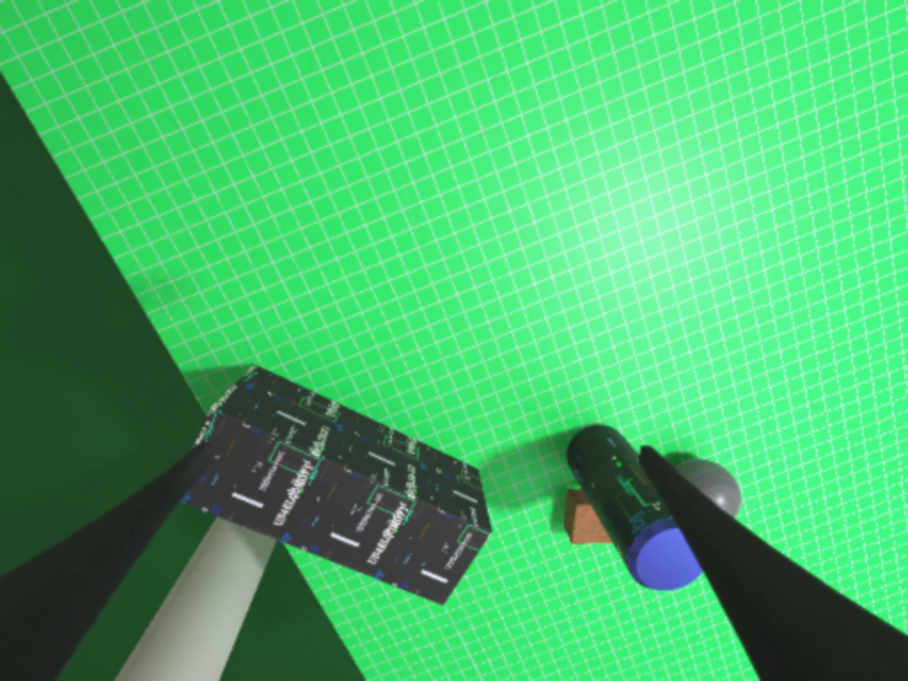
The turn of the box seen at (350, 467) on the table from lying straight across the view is 29°.
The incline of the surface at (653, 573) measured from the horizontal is 0°.
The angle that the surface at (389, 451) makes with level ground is 90°.
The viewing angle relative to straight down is 17°.
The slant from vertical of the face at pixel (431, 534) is 90°.
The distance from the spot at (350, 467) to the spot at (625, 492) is 18 cm.
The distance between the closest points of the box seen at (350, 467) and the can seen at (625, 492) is 8 cm.
